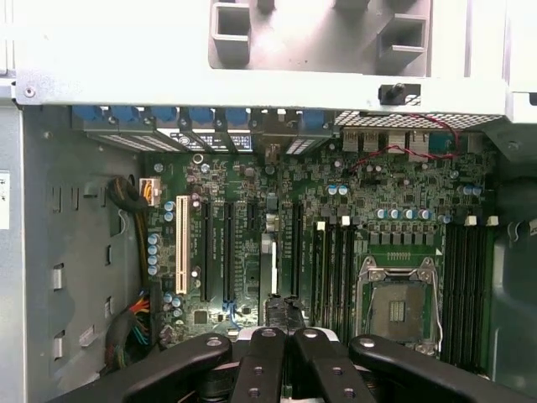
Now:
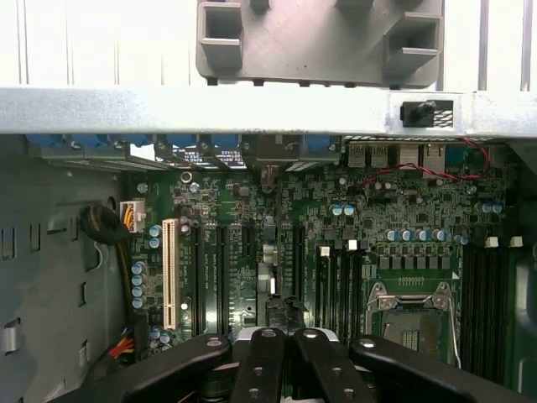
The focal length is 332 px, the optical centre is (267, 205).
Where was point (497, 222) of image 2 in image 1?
[477, 204]
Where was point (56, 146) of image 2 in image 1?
[96, 120]
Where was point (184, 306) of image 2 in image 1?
[194, 273]
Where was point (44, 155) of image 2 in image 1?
[86, 128]
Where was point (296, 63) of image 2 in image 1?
[298, 58]
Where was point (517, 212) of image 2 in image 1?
[495, 195]
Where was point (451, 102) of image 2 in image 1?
[419, 85]
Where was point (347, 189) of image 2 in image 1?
[342, 171]
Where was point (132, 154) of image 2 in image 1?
[158, 129]
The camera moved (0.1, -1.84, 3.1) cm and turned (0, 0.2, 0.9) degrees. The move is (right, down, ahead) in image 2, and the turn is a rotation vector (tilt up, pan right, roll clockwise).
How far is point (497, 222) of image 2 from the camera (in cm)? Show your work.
Match in image 1: (477, 204)
Lens distortion: small
With the camera's turn undone = (477, 204) rotated by (0, -0.2, -0.9) degrees = (475, 201)
Shift in x = 475 - 497 = -22 px
Pixels from centre = 475 - 267 = 208 px
Depth = (focal length * move right - pixels from centre * move ahead) / shift = (332 * 0.1 - 208 * 3.1) / (-22) = (33.2 - 644.8) / (-22) = -611.6 / (-22) = 27.8 cm
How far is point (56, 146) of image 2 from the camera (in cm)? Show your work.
Match in image 1: (96, 120)
Lens distortion: small
With the camera's turn undone = (96, 120) rotated by (0, -0.2, -0.9) degrees = (93, 123)
Shift in x = 93 - 56 = 37 px
Pixels from centre = 93 - 267 = -174 px
Depth = (focal length * move right - pixels from centre * move ahead) / shift = (332 * 0.1 - (-174) * 3.1) / 37 = (33.2 - (-539.4)) / 37 = 572.6 / 37 = 15.5 cm
